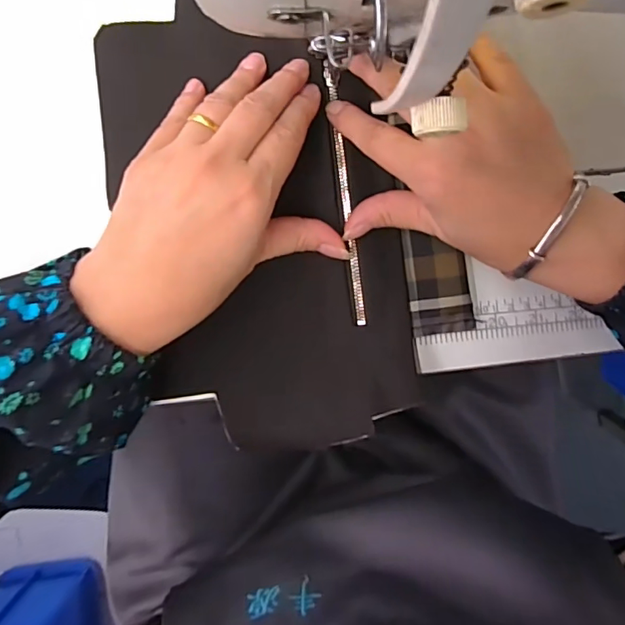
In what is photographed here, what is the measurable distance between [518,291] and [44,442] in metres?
0.261

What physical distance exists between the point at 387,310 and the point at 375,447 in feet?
0.687

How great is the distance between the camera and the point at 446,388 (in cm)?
47.5

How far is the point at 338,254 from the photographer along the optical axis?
0.290m

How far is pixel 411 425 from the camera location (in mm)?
480

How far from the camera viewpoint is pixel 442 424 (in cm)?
46.9

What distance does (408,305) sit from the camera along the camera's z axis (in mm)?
306

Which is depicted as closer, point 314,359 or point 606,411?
point 314,359

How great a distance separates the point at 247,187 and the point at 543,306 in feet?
0.647

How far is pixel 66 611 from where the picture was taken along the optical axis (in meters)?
0.644

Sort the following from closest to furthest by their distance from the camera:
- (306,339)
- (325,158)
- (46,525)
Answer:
(325,158) < (306,339) < (46,525)

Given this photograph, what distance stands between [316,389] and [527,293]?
0.464ft

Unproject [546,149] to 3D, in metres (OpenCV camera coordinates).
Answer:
(0.114, -0.079, 0.226)

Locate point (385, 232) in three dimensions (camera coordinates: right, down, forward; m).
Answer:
(0.045, -0.050, 0.296)

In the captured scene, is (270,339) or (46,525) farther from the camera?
(46,525)

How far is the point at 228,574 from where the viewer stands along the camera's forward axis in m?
0.329

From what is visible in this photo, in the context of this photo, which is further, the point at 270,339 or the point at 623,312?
the point at 270,339

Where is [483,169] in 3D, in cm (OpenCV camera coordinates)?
(8.1, -6.8, 22.3)

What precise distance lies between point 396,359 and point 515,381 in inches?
10.00

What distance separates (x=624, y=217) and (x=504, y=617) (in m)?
0.202

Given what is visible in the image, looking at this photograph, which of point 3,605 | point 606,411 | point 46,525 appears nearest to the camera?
point 3,605

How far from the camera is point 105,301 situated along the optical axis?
24.4 cm

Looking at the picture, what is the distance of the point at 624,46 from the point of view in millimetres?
273
